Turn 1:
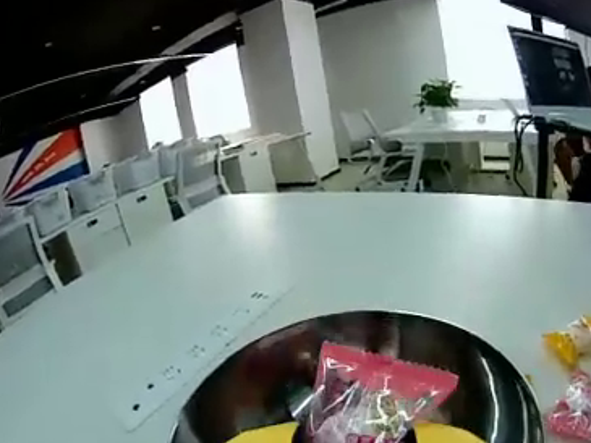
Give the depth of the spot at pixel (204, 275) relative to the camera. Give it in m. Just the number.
0.58

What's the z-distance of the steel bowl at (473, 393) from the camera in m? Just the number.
0.15

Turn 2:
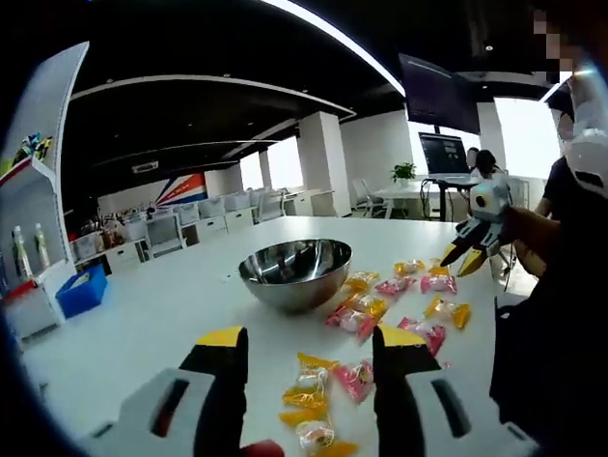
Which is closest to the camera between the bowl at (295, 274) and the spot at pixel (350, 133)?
bowl at (295, 274)

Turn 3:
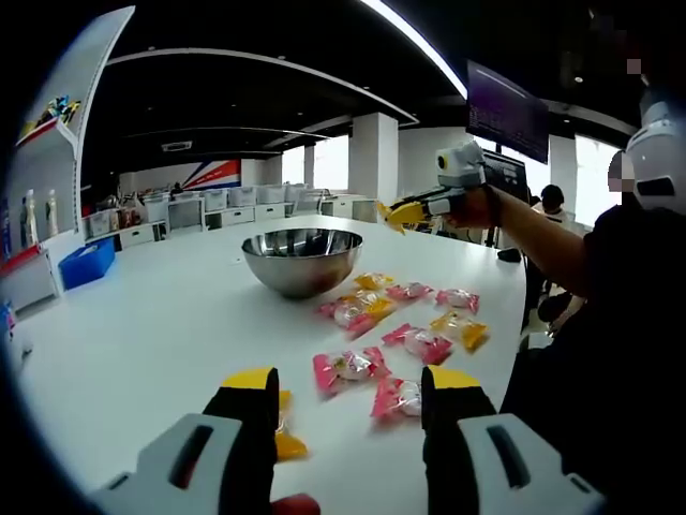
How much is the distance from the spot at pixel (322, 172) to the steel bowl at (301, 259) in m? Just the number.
5.85

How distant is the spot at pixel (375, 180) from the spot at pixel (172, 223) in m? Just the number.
3.60

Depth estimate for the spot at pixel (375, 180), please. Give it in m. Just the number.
4.23

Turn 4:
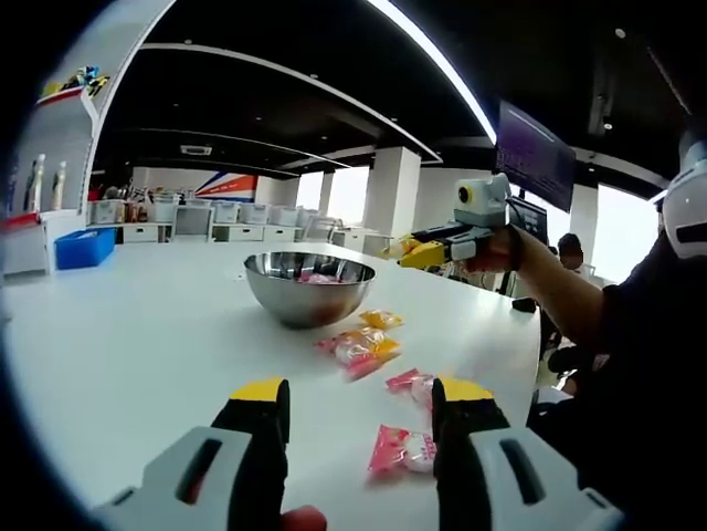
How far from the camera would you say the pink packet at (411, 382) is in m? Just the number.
0.22

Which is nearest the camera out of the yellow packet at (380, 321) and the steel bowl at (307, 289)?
steel bowl

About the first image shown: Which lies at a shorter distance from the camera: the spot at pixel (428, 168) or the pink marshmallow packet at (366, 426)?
pink marshmallow packet at (366, 426)

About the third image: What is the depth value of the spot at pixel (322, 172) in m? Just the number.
5.60

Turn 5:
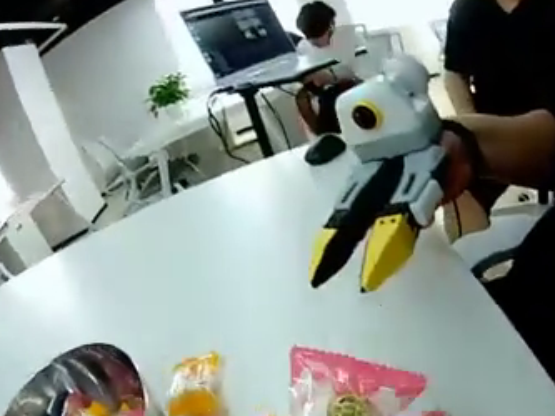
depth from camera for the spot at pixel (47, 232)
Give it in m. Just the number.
3.30

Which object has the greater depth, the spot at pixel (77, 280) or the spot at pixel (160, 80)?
spot at pixel (160, 80)

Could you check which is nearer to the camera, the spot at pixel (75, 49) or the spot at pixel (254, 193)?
spot at pixel (254, 193)

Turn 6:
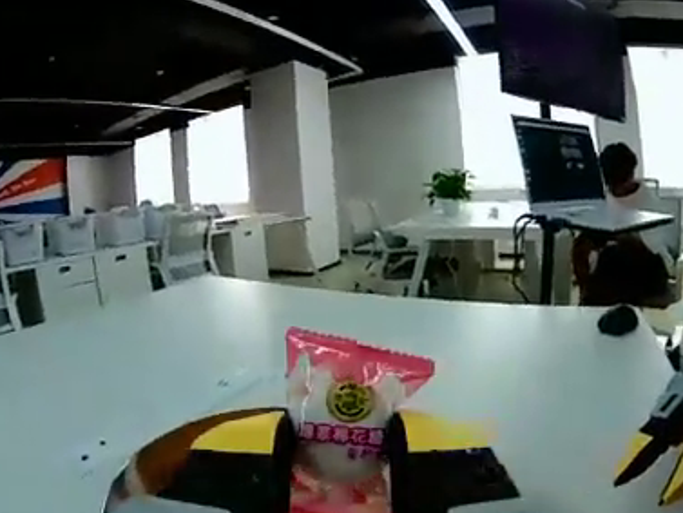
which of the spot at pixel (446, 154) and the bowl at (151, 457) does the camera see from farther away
spot at pixel (446, 154)

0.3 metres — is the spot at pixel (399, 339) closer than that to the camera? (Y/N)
N

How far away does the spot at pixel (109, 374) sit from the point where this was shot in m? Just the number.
0.51

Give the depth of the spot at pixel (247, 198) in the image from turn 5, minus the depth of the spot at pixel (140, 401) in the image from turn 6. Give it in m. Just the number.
0.18

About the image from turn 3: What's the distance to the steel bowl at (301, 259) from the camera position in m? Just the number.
0.27

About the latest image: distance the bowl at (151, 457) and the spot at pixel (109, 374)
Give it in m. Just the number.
0.38

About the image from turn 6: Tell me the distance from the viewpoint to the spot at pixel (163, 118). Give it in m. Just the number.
5.31

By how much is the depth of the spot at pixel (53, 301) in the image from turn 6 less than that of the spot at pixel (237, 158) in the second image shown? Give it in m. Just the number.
4.73

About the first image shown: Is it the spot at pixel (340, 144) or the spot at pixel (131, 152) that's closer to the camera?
spot at pixel (340, 144)

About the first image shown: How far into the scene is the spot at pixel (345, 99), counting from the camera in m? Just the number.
4.78

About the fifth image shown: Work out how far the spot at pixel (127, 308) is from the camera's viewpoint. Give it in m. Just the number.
0.45

